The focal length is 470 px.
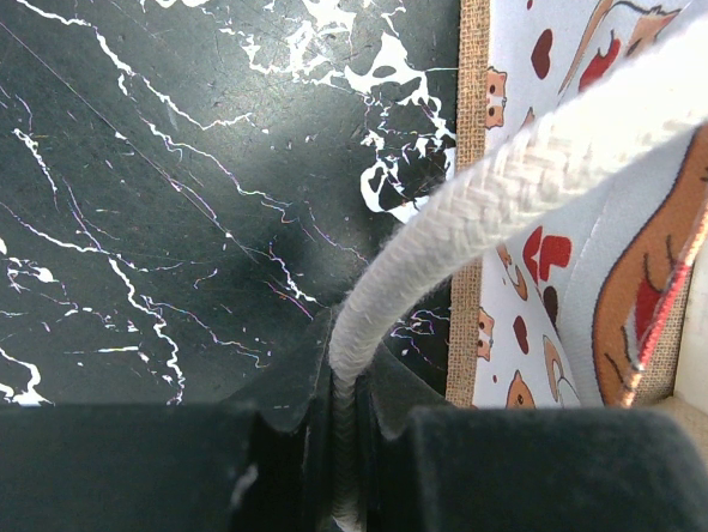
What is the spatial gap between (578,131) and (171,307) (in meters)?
0.186

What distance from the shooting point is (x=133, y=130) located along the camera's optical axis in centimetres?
18.9

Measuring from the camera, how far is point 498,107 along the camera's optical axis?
0.191 m

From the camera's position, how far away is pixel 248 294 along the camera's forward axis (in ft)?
0.698

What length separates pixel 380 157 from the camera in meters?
0.206

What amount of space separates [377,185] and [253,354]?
9.7cm

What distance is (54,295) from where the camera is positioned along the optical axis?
20.1cm

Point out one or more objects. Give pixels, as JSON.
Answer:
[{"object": "white braided rope handle", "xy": [514, 176]}]

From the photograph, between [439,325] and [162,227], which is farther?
[439,325]

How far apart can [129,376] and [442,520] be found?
0.711ft

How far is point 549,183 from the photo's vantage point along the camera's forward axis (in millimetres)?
70

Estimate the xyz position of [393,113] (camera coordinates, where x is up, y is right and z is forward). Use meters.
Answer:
(0.066, 0.017, 0.202)

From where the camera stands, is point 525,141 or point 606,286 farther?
point 606,286

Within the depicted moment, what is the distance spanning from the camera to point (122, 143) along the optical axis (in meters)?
0.189

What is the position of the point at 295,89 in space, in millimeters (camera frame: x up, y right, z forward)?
(73, -24, 194)

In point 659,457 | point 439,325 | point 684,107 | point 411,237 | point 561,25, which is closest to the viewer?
point 659,457

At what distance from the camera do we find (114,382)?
0.214m

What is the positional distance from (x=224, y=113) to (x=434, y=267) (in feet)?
0.467
